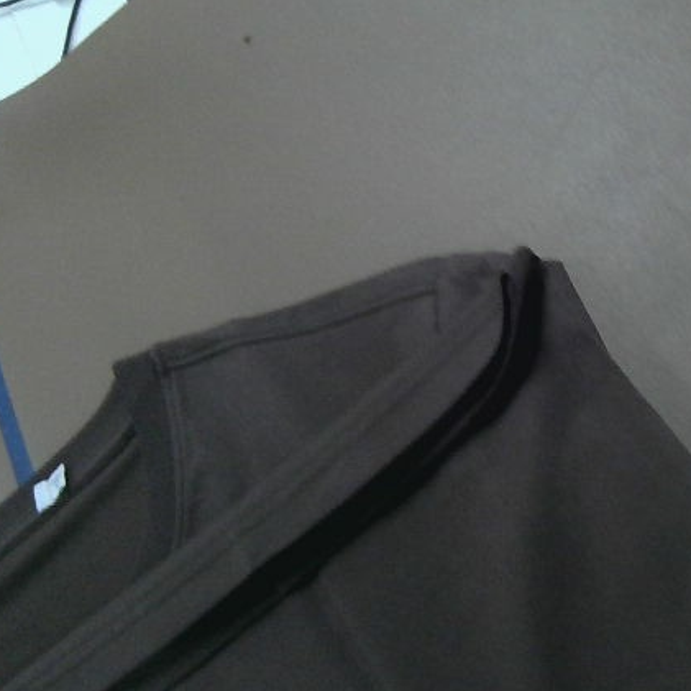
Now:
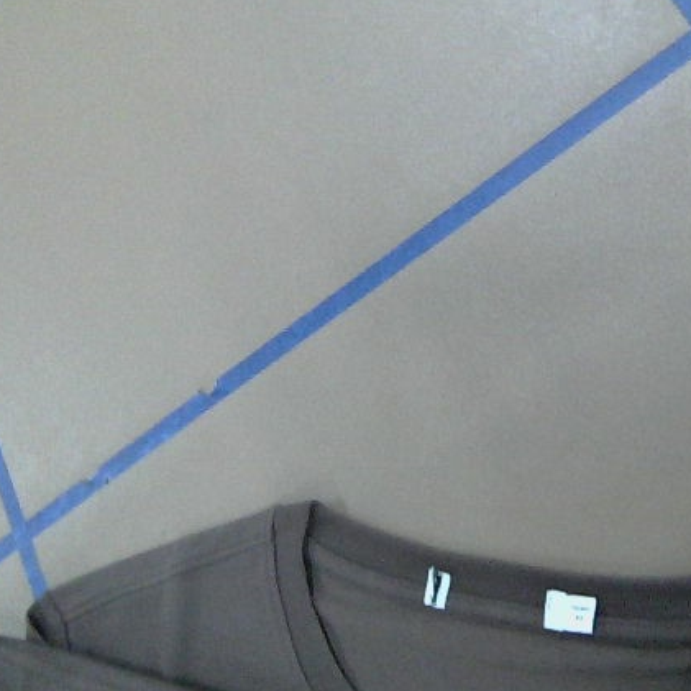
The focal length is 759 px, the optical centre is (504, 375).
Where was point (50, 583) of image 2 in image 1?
out of view
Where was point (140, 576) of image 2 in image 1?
out of view
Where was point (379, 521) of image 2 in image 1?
out of view
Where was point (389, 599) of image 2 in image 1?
out of view
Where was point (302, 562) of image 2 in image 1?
out of view
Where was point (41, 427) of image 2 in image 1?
out of view
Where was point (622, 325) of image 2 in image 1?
out of view
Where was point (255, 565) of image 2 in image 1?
out of view
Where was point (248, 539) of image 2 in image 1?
out of view
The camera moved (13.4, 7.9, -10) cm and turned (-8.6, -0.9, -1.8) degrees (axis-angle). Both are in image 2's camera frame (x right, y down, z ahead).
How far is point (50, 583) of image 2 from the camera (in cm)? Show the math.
Match in image 1: out of view, so can't triangulate
Depth ≈ 36.7 cm
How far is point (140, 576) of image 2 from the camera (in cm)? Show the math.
Match in image 1: out of view, so can't triangulate
Depth ≈ 34.8 cm
